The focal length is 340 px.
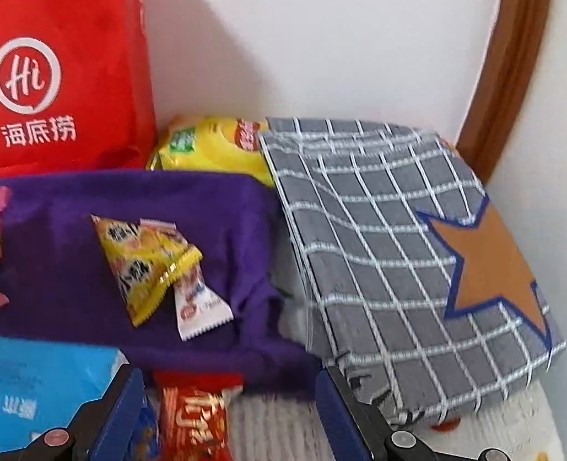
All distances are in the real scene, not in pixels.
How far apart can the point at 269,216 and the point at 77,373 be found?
0.20 m

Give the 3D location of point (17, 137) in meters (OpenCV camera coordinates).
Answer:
(-0.274, -0.114, 0.272)

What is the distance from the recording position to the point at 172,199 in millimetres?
330

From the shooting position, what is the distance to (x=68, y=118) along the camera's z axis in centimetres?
27.3

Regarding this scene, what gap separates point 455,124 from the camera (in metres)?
0.48

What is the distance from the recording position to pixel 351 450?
0.241ft

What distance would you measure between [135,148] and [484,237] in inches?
14.76

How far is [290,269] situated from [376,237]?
8.6 centimetres

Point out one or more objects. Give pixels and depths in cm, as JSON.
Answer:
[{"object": "red foil snack packet", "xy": [196, 433], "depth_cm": 15.9}, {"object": "purple towel-lined tray", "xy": [112, 306], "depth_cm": 23.0}]

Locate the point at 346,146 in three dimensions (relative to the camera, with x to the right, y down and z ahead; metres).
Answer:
(0.074, -0.097, 0.380)

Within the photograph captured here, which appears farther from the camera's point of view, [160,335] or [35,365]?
[160,335]

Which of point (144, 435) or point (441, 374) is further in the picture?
point (441, 374)

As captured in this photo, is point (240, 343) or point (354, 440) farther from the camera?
point (240, 343)

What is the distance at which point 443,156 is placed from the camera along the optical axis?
36.7 cm

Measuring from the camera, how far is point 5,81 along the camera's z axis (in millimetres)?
227

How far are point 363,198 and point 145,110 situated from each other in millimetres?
250

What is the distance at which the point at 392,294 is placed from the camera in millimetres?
255

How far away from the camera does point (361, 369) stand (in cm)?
18.7
